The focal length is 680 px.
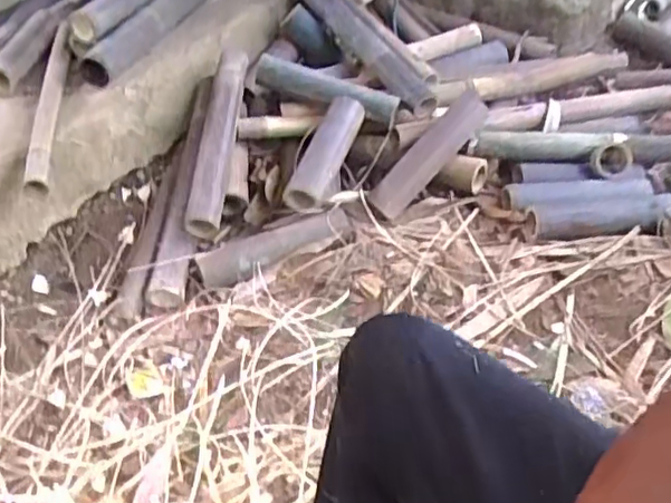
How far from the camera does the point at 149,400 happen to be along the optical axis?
114.8 centimetres

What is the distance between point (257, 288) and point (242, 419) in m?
0.309

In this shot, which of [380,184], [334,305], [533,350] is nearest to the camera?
[533,350]

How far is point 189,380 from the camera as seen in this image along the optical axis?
119.2 cm

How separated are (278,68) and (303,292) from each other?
0.575 m

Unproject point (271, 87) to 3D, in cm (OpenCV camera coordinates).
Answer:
(-15.2, -39.3, 161.6)

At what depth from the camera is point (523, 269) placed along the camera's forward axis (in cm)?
131.9

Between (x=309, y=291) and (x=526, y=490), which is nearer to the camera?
(x=526, y=490)

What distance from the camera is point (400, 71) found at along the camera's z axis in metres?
1.690

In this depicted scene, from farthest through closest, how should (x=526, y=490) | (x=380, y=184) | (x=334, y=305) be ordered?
(x=380, y=184) > (x=334, y=305) > (x=526, y=490)

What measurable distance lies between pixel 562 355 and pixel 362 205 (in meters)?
0.519

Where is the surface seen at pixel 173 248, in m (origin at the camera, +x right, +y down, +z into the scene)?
(-0.340, -0.007, 1.420)

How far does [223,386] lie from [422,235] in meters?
0.544

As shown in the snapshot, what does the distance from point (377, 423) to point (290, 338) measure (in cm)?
57.5

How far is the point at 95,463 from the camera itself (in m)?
1.054

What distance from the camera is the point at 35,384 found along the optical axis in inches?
46.46

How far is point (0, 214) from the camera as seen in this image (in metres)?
1.303

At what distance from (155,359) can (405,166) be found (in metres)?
0.680

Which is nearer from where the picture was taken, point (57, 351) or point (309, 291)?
point (57, 351)

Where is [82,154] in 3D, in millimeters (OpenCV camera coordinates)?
(-527, -202, 1404)

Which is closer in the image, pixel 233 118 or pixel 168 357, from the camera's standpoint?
pixel 168 357

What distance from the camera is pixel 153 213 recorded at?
1443 millimetres

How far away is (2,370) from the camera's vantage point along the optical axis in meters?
1.190
